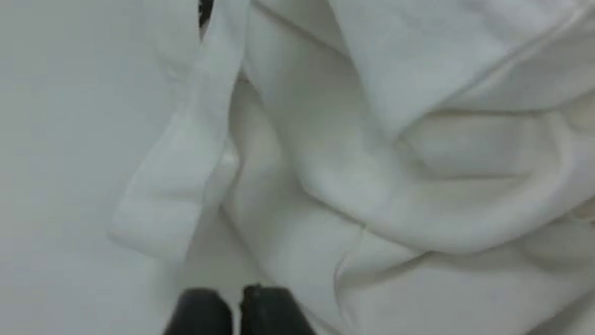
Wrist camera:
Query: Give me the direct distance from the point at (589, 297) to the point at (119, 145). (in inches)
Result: 6.4 in
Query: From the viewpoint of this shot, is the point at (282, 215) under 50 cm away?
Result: yes
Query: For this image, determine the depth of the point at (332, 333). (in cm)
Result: 27.8 cm
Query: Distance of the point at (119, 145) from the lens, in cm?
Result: 32.9 cm
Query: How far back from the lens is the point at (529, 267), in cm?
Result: 26.2 cm
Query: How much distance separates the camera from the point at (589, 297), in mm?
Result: 289 mm
